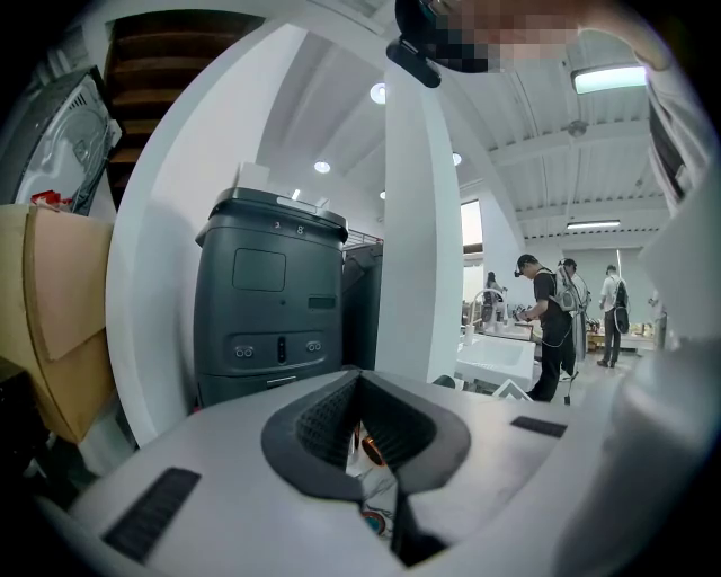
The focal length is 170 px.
Where along the depth axis is the point at [491, 245], counting from the camera?
a: 7519 millimetres
b: 3880 millimetres
Answer:
b
Estimate depth: the point at [507, 256].
a: 1262 millimetres
b: 3577 millimetres
c: 2124 millimetres
Answer:
b
So how far away from us is the point at [492, 280] in this picture?
a: 2212 millimetres
b: 3593 millimetres
Answer:
b
